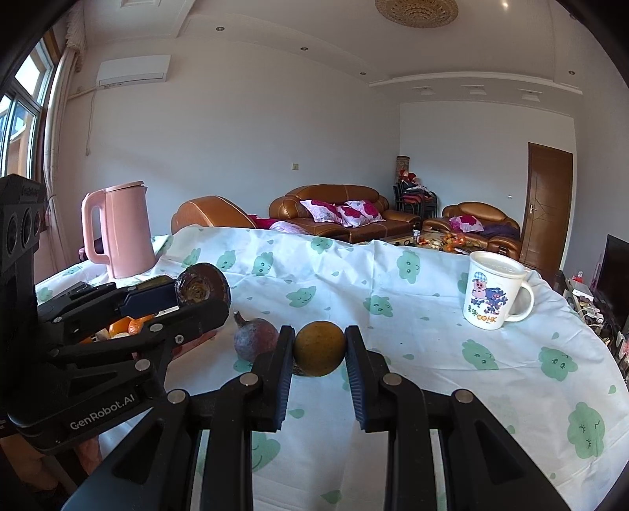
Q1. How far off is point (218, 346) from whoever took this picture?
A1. about 26.0 cm

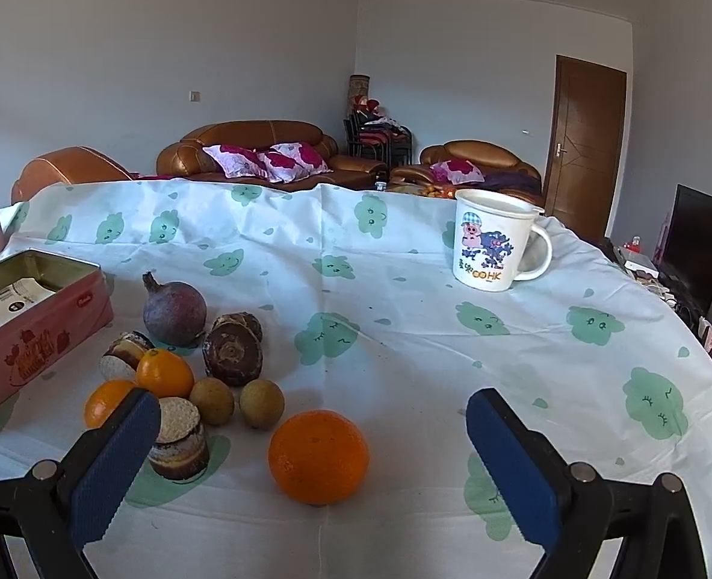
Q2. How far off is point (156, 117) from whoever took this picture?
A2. about 232.8 cm

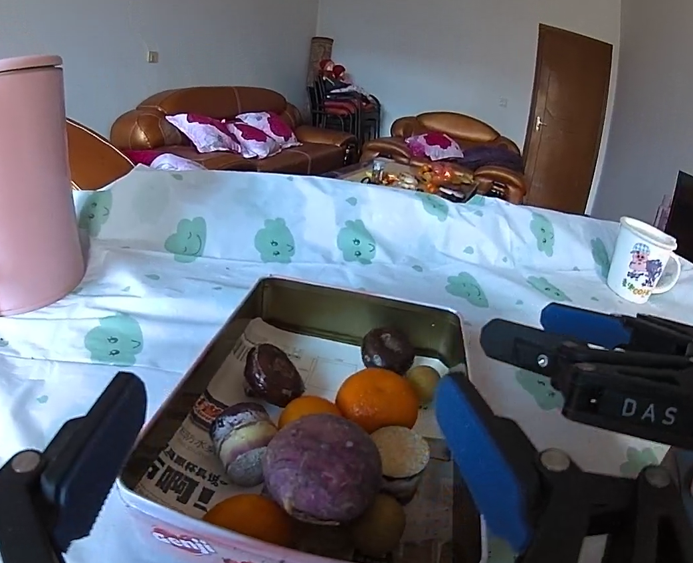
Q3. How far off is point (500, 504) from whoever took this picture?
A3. about 7.3 cm

